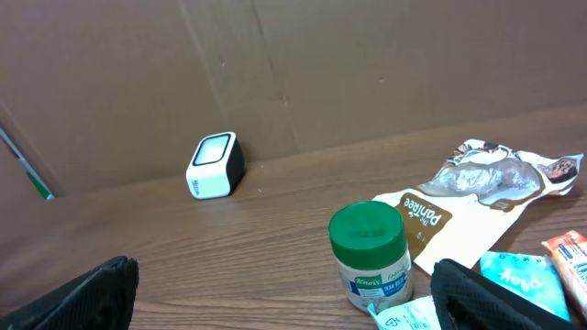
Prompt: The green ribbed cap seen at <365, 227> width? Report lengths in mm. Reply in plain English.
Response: The real width of the green ribbed cap seen at <365, 227> is roughly 59 millimetres.

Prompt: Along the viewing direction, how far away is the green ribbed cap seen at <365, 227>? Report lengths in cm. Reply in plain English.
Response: The estimated depth of the green ribbed cap seen at <365, 227> from the camera is 25.5 centimetres.

